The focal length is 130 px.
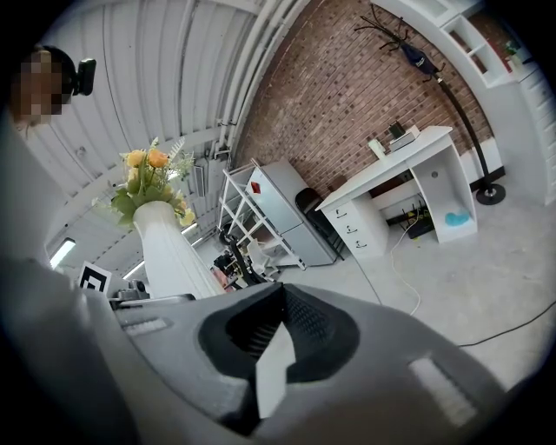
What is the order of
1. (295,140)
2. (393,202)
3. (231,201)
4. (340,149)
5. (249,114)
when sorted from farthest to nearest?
(231,201), (249,114), (295,140), (340,149), (393,202)

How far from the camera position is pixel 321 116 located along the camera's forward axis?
123.7cm

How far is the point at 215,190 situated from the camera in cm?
363.0

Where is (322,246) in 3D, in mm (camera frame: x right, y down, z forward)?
(528, 321, 1551)

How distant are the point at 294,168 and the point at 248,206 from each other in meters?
1.08

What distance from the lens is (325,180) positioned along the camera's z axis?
5.528 ft

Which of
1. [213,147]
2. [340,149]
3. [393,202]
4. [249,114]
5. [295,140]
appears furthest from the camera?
[213,147]

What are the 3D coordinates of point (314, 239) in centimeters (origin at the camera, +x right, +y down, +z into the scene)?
(42.4, 23.1, 154.2)

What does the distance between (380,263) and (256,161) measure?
2.45 meters

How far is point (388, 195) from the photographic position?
1123 mm

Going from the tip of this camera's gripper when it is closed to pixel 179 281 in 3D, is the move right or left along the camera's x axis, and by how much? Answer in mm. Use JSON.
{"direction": "left", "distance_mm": 110}

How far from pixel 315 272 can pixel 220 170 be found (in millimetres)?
2968

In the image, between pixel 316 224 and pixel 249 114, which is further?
pixel 249 114

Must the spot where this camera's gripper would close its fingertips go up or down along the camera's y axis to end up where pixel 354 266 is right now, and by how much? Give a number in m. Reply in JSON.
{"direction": "down", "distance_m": 0.449}

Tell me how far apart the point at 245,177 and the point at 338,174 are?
1.56 meters

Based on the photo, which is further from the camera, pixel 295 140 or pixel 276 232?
pixel 276 232

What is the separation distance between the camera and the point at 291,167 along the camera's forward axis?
5.927ft

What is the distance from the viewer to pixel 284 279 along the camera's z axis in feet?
7.24

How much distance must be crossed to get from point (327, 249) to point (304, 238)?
32.5 centimetres

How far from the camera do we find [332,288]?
1.25 m

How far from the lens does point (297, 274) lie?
2044 millimetres

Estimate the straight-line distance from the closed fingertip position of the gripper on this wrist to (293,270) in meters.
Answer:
2.32

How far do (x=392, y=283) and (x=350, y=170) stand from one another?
4.080ft

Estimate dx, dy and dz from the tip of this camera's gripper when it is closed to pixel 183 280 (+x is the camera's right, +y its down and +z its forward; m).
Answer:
(-0.105, 0.017, 0.019)

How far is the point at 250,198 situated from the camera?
6.599 ft

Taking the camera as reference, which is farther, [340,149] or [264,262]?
[264,262]

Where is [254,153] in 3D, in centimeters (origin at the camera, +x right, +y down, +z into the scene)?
(-45.9, -124.0, 225.3)
